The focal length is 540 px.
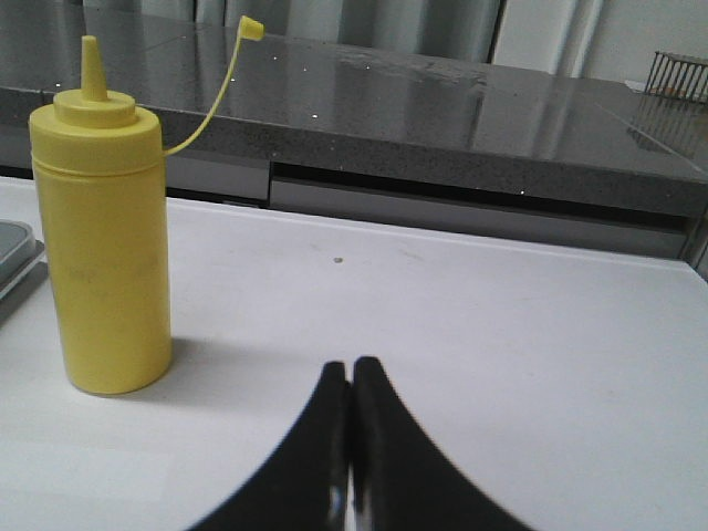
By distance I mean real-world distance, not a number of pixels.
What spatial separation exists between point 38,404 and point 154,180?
0.152 m

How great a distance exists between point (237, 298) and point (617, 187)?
393 millimetres

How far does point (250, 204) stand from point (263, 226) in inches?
2.13

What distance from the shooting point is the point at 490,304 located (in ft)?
1.568

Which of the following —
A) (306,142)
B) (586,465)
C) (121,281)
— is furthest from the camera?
(306,142)

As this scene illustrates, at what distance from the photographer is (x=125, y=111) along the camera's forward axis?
27.6 cm

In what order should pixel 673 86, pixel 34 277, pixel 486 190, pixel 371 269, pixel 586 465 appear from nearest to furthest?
pixel 586 465, pixel 34 277, pixel 371 269, pixel 486 190, pixel 673 86

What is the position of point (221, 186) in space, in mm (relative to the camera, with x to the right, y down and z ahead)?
(-140, -72, 591)

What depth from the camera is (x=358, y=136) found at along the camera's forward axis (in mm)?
542

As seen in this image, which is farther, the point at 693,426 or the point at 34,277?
the point at 34,277

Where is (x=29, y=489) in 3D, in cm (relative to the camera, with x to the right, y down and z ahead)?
(-16.0, 11.8, 27.2)

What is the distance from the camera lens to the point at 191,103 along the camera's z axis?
57.1cm

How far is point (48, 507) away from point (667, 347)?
452mm

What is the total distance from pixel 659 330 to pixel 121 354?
43.2 centimetres

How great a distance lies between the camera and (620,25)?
1.039m

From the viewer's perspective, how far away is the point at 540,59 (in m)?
1.069

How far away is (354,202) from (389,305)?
0.560 feet

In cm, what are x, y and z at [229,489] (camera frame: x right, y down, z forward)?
(-6.3, 12.4, 28.8)

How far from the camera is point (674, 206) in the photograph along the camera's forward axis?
56.3cm

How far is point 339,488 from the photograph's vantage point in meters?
0.071

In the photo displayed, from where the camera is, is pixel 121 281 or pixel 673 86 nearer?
pixel 121 281

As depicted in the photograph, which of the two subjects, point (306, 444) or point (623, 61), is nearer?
point (306, 444)

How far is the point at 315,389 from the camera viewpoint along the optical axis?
0.098m
